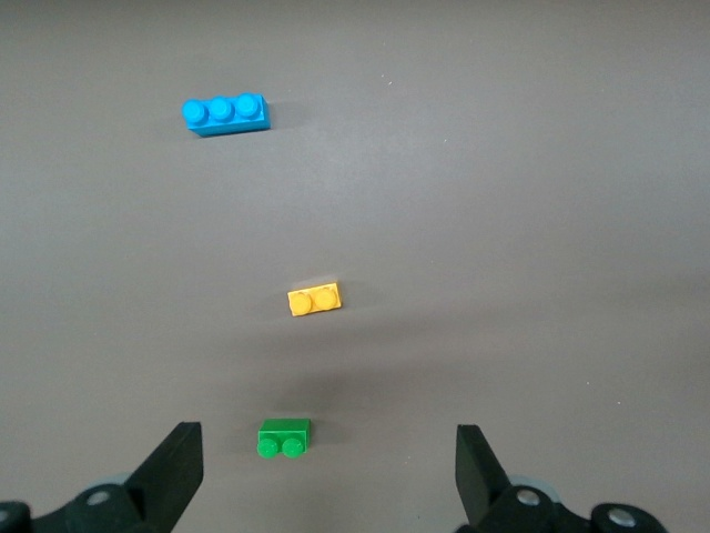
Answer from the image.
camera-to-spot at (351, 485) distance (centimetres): 61
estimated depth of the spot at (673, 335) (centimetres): 59
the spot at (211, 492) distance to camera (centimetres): 61
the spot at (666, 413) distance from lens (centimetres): 60
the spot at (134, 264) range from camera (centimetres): 57
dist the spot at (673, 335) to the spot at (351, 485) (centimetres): 50
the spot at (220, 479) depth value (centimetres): 61
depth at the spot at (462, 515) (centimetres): 62
